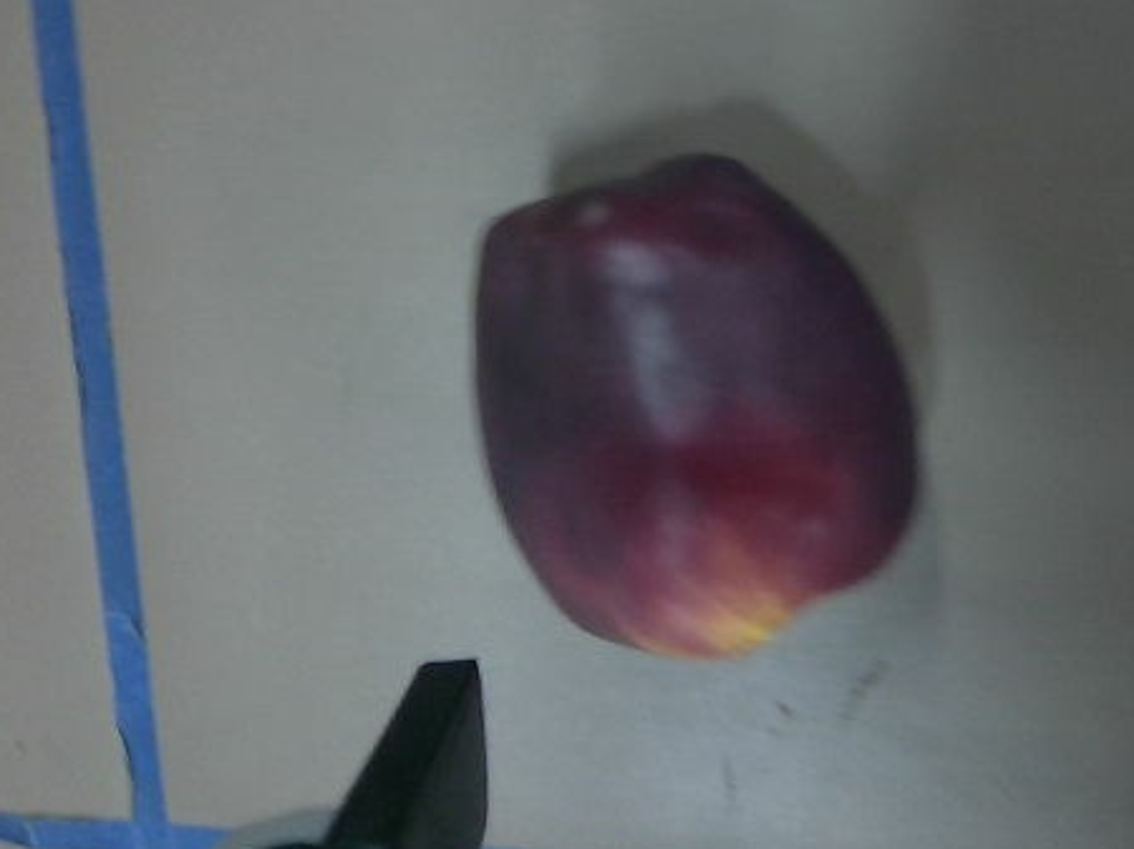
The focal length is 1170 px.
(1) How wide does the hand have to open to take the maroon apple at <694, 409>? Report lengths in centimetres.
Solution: roughly 8.1 centimetres
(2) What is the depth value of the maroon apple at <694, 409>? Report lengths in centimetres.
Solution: roughly 20.3 centimetres
